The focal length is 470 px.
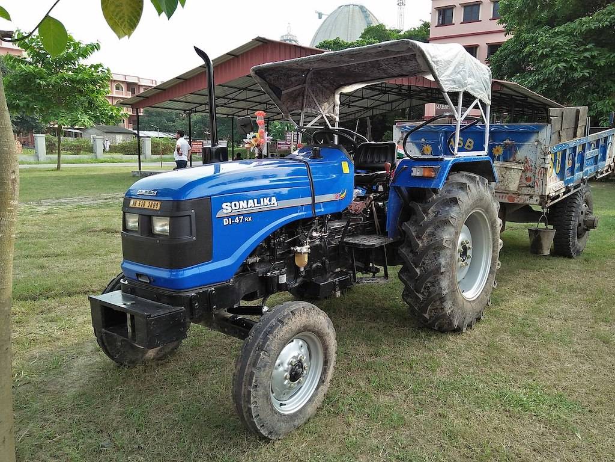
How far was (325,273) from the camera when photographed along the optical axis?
361 cm

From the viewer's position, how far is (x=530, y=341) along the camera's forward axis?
3754mm

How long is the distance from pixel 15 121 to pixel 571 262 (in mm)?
48943

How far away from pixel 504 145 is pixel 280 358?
4.16m

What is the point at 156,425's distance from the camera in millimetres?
2705

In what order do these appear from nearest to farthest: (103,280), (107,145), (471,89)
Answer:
1. (471,89)
2. (103,280)
3. (107,145)

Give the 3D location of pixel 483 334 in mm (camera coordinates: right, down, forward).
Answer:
(1460, 856, 3922)

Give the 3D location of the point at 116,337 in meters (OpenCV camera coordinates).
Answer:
(-1.05, 0.58, 2.59)

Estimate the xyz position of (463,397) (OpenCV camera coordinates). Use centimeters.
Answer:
(98, 105, 296)

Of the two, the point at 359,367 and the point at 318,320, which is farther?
the point at 359,367

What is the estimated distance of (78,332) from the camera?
12.8 feet

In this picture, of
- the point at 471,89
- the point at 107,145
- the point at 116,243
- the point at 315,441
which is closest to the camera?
the point at 315,441

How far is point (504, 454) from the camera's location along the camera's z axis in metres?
2.45

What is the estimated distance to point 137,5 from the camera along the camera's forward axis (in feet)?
4.31

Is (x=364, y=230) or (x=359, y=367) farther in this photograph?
(x=364, y=230)

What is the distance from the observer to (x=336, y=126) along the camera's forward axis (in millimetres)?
4559

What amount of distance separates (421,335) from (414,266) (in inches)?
25.5

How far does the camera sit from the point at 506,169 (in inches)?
208

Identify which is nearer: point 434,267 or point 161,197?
point 161,197

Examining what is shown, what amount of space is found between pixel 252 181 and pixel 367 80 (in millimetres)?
2082

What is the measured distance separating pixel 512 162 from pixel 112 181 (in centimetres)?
1492

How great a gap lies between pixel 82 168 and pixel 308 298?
23.4 metres

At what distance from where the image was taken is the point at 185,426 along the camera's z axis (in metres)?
2.70
